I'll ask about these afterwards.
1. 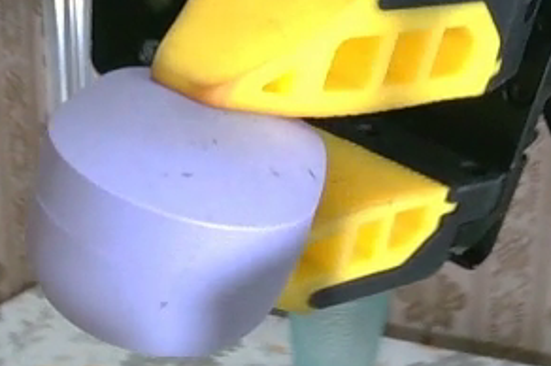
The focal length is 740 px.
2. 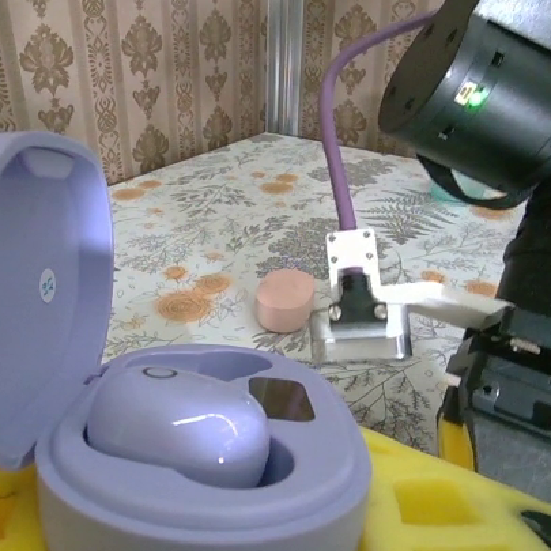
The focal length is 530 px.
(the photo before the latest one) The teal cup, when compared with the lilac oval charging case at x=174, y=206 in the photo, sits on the right.
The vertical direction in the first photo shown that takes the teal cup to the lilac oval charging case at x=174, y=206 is up.
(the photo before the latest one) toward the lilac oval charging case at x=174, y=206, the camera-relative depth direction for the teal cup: closer
